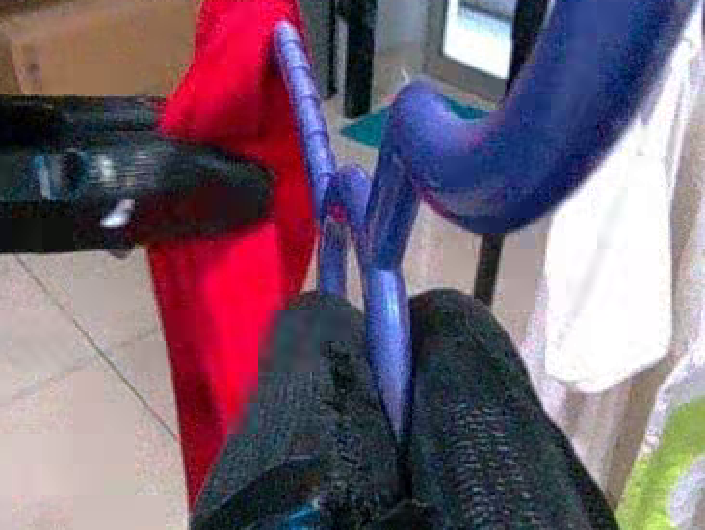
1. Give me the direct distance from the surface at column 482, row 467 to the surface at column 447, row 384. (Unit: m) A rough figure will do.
0.01 m
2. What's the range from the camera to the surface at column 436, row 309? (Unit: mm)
81 mm
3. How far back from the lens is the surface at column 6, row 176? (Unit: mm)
146 mm
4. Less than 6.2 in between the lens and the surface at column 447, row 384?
yes
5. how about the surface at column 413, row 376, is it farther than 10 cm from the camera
no
